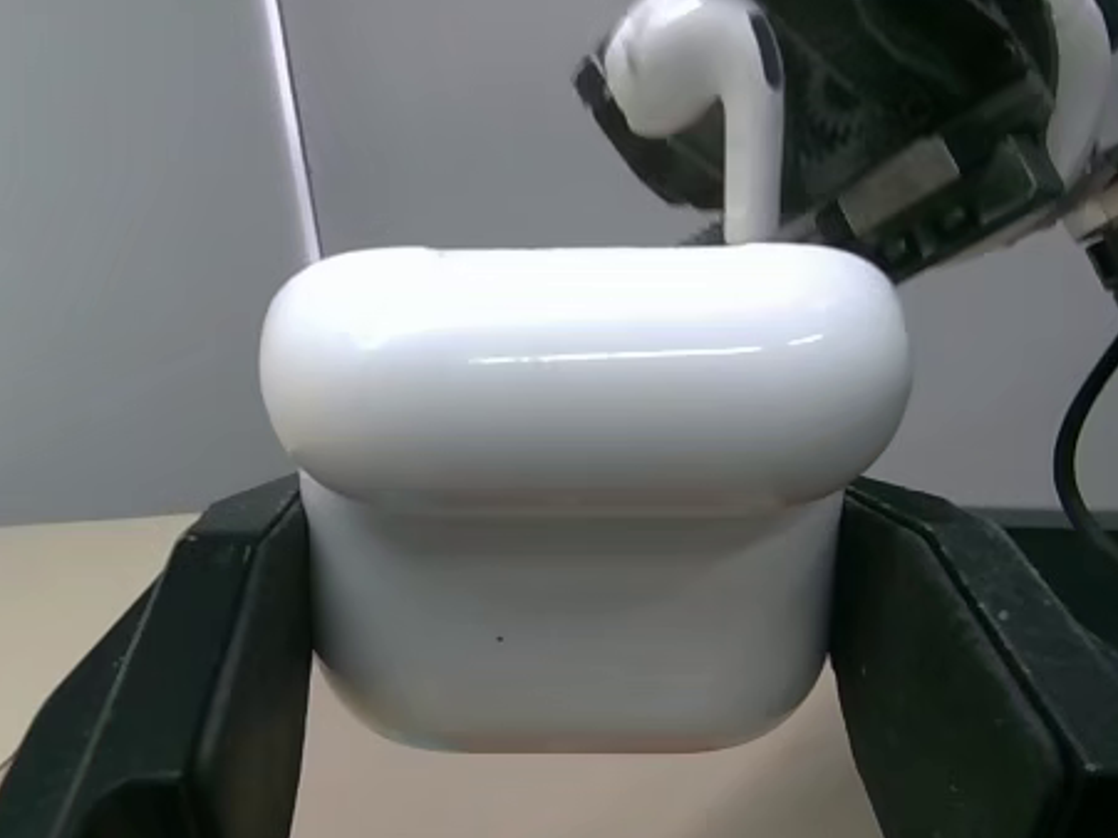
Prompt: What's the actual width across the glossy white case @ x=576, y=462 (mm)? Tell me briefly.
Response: In reality, the glossy white case @ x=576, y=462 is 43 millimetres wide.

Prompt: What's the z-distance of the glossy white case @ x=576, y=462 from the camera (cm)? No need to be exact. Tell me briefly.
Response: Seen from the camera, the glossy white case @ x=576, y=462 lies at a depth of 7 centimetres.

